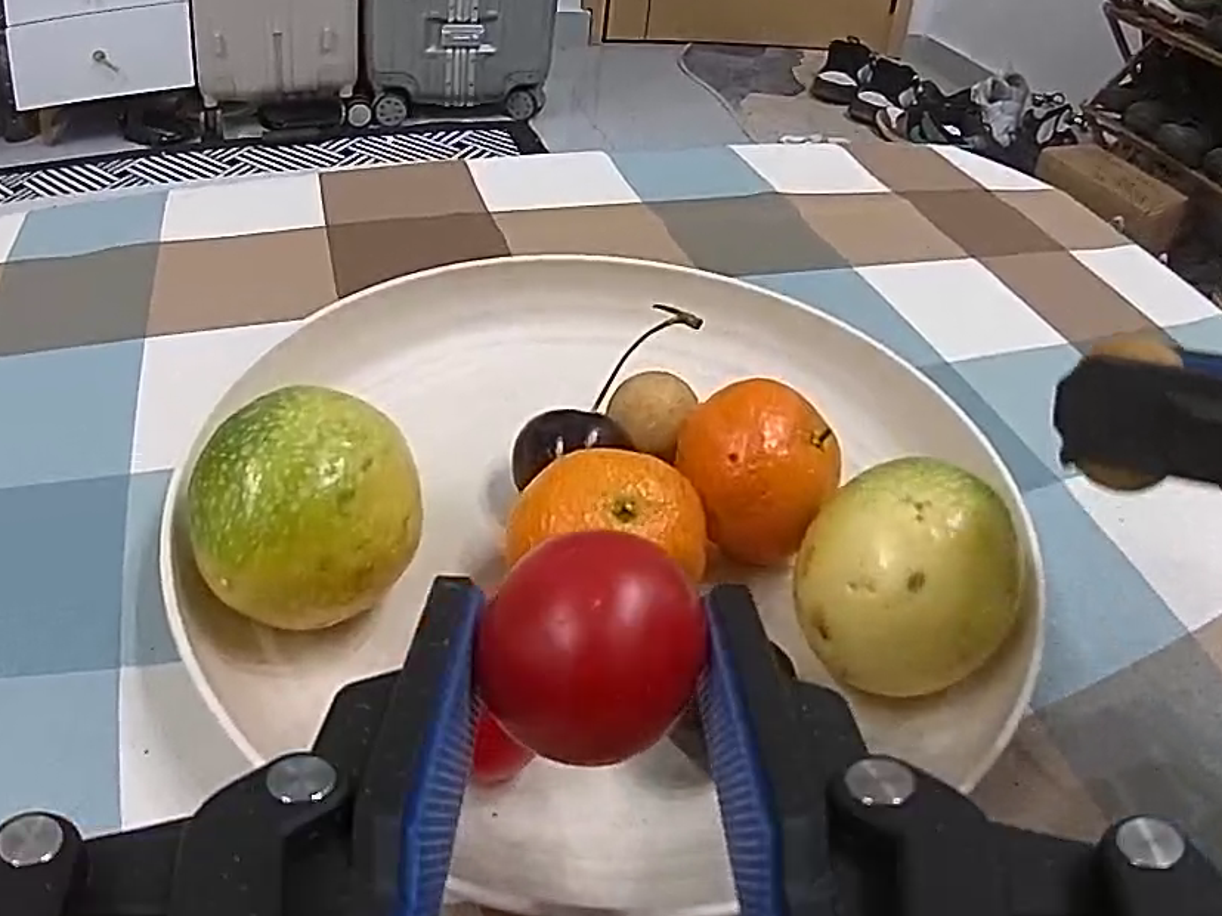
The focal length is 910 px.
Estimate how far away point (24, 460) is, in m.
0.220
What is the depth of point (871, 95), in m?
1.818
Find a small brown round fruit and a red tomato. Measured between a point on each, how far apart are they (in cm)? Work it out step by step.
Small brown round fruit: pixel (653, 401), depth ≈ 22.0 cm
Red tomato: pixel (596, 634), depth ≈ 10.2 cm
Gap in the image plane ≈ 2.7 cm
Depth gap = 22.0 - 10.2 = 11.8 cm
Total distance = √(gap in the image plane² + depth gap²) = √(2.7² + 11.8²) = 12.1 cm
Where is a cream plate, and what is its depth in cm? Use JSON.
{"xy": [480, 347], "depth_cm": 26.2}
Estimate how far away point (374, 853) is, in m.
0.074
